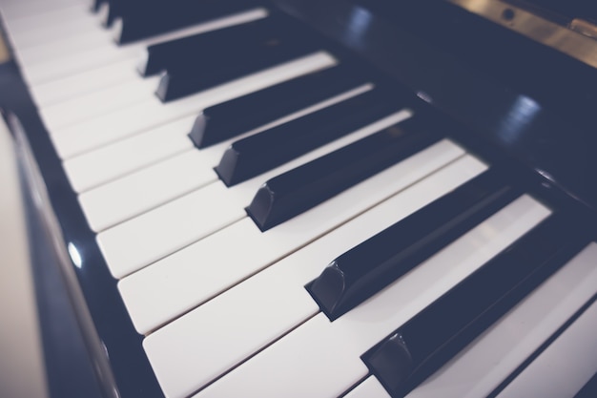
How far is the black piano key near column 408, row 244 from me, looking through this camera in millimeters? Tell me briefly.
Somewhere near 171 mm.
